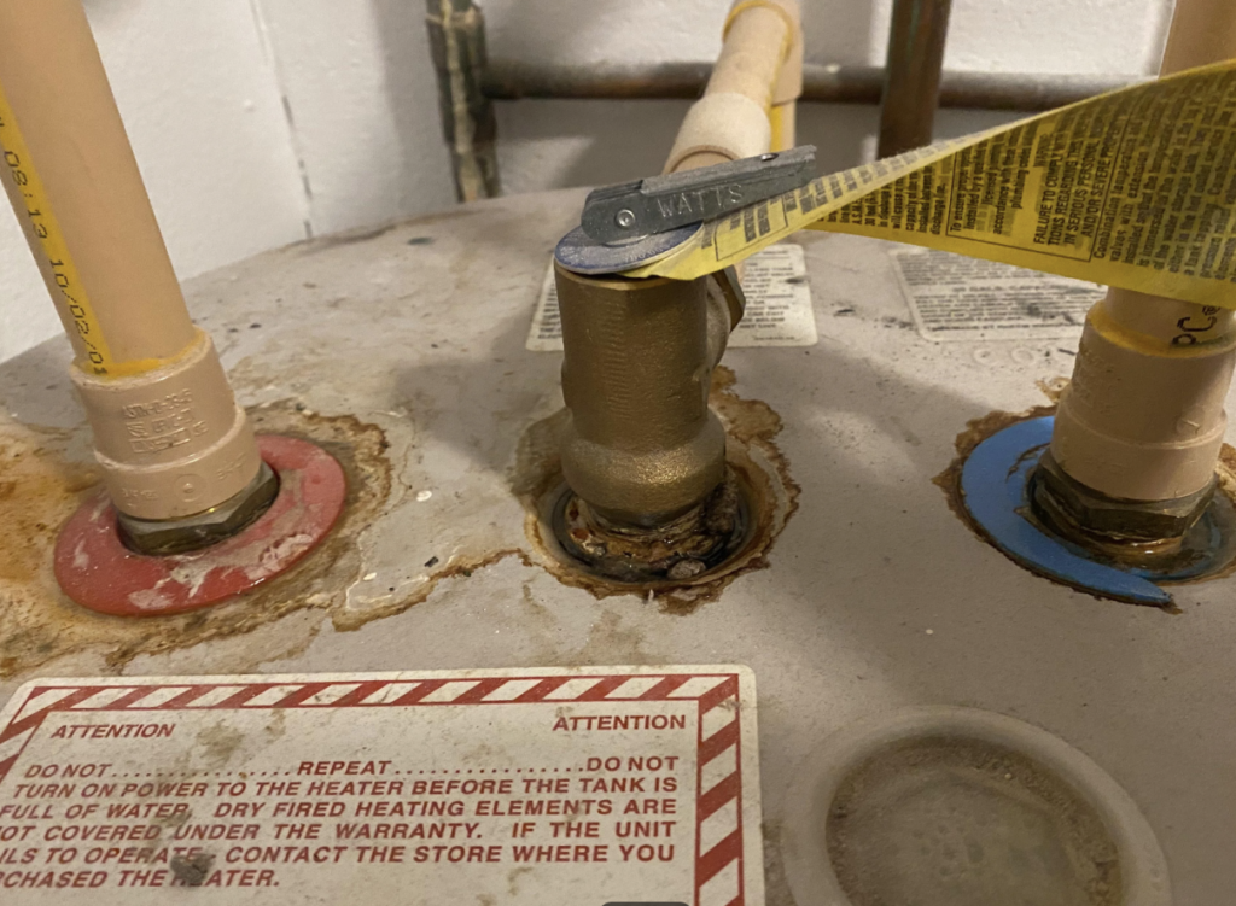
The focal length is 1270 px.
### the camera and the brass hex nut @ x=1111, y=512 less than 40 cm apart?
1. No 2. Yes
2

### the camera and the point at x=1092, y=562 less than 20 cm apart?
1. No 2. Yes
1

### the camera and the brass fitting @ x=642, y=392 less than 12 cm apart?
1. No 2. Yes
1

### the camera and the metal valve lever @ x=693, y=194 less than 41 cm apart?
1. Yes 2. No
1

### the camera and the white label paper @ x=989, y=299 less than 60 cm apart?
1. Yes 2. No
1

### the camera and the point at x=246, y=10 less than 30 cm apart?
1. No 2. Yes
1

